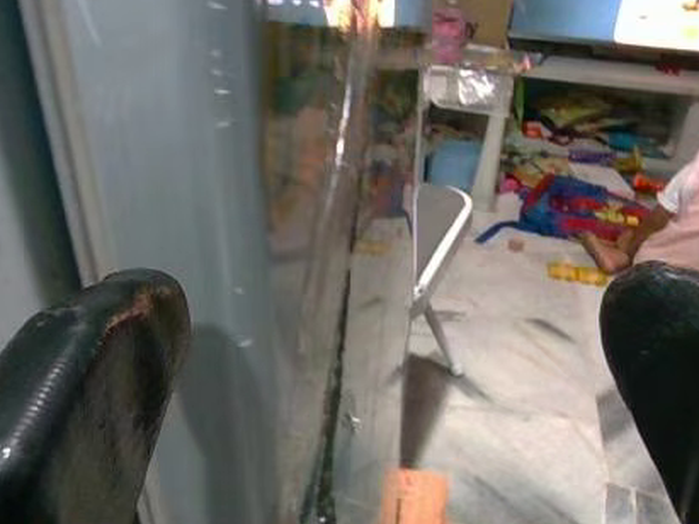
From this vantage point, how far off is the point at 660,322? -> Approximately 8.7 cm
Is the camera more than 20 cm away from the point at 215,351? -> Nope
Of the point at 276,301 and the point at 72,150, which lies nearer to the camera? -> The point at 72,150
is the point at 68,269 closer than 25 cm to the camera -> Yep
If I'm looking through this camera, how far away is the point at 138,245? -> Approximately 10.9 cm
